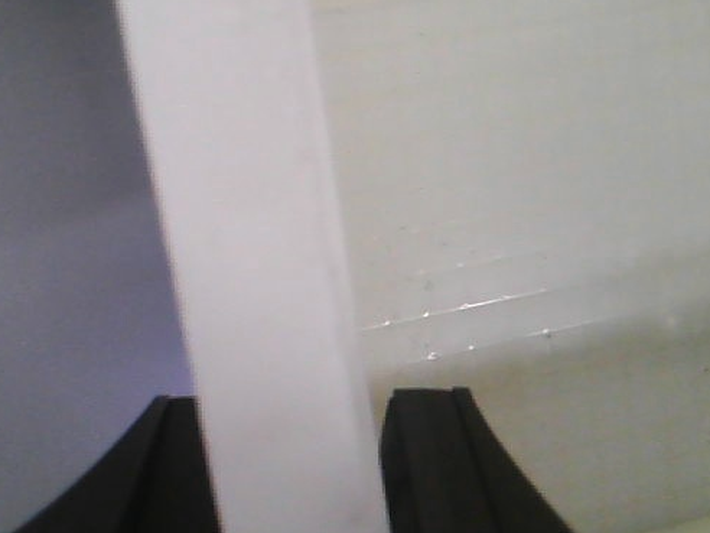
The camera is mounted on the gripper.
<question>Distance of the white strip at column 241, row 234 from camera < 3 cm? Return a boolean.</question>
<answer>false</answer>
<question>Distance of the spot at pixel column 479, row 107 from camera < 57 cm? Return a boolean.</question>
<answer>true</answer>
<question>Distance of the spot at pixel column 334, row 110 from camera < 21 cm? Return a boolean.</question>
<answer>false</answer>
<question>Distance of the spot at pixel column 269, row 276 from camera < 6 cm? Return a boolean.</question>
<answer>false</answer>
